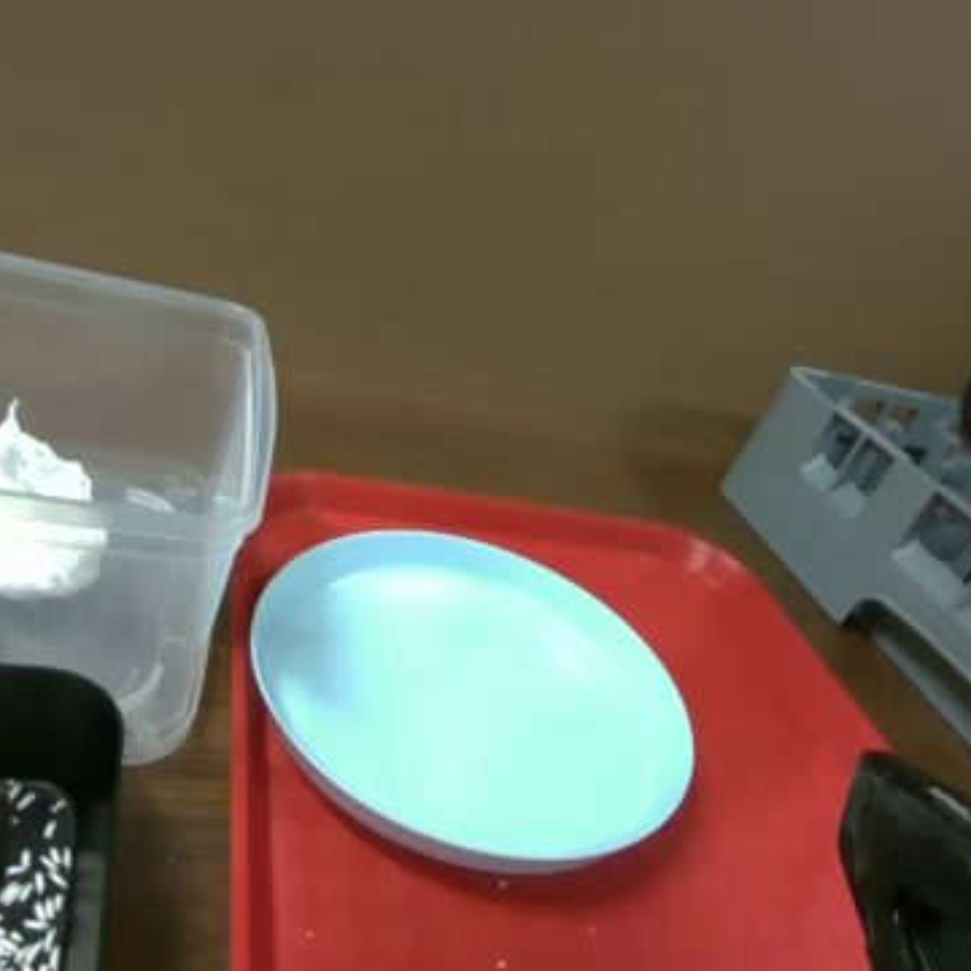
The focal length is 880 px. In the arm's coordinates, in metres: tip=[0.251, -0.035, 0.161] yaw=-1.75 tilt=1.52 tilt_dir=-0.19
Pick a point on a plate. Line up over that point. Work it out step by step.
Plate: at (473, 699)
Where the gripper would land: below the picture
Offset right in the picture ~ 0.070 m
Offset up in the picture ~ 0.213 m
Picture right, in the arm's axes = (cos(yaw), sin(yaw)) = (cos(-1.75), sin(-1.75)) = (-0.178, -0.984)
Picture up, in the arm's axes = (-sin(yaw), cos(yaw)) = (0.984, -0.178)
Move = offset right * picture right + offset up * picture up = 0.070 * (-0.178, -0.984) + 0.213 * (0.984, -0.178) = (0.197, -0.107) m
New position = tip + move = (0.251, -0.035) + (0.197, -0.107) = (0.448, -0.142) m
Length of the move = sqrt(0.197**2 + (-0.107)**2) = 0.224 m
Lined up before the move (within 0.02 m)? 0.224 >= 0.02, so no
